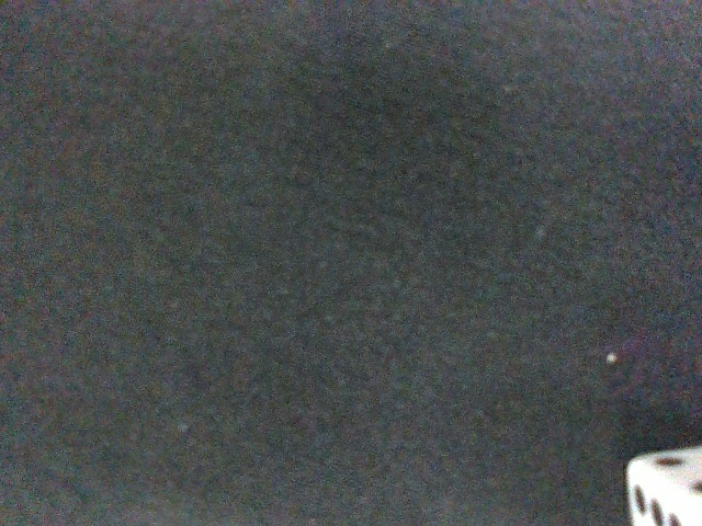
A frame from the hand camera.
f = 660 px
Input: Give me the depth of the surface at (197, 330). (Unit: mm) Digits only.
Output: 78
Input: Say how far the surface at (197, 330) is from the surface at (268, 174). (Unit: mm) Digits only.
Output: 20
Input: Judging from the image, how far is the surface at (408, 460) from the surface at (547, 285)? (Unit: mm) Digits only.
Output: 26
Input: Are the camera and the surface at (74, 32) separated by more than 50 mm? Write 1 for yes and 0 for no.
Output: 1
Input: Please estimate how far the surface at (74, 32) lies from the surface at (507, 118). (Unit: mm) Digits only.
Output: 51
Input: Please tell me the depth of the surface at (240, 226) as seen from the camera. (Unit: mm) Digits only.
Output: 78
